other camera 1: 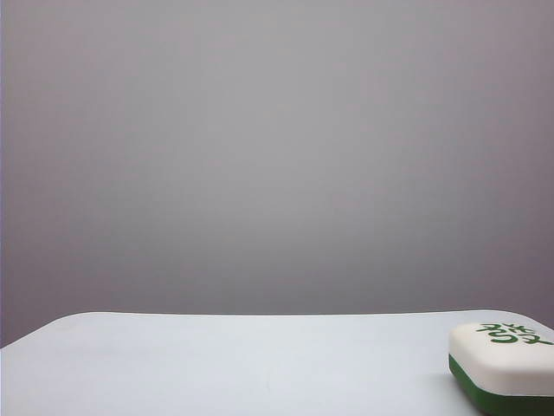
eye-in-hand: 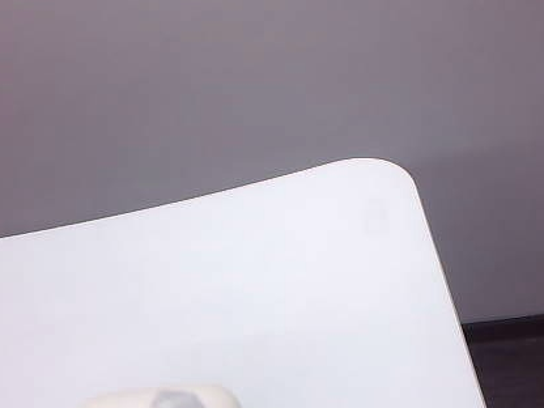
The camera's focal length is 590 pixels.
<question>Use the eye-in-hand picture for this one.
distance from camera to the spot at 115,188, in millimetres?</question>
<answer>~879 mm</answer>
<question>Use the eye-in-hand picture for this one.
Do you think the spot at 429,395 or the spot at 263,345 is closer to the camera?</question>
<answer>the spot at 429,395</answer>
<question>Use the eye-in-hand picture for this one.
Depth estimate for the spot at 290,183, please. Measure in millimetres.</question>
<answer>~480 mm</answer>
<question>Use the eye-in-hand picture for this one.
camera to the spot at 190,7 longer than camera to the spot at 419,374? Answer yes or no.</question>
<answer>yes</answer>
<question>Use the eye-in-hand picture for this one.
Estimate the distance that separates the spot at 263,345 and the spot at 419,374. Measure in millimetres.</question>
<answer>~94 mm</answer>
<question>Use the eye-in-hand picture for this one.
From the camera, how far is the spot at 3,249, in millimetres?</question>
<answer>~496 mm</answer>
